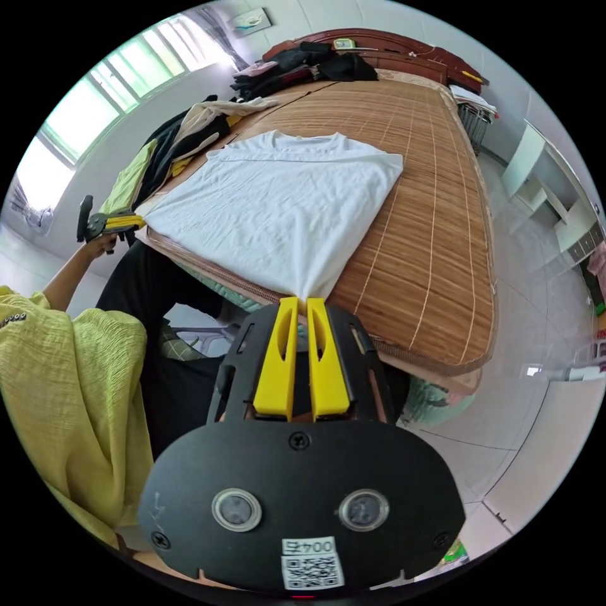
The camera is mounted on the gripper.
Operator: Need depth of the spot at column 376, row 377 from the camera.
Robot: About 7.0 cm.
Operator: Work out how far the spot at column 262, row 151 is from the camera's viewpoint.
Robot: About 33.0 cm.
Operator: How far away does the spot at column 428, row 218 sit from the point where this was shot?
Robot: About 20.0 cm.
Operator: Depth of the spot at column 448, row 275 from the viewer?
Robot: About 16.4 cm.
Operator: What's the camera depth reading for the spot at column 461, row 332?
Robot: About 14.2 cm.
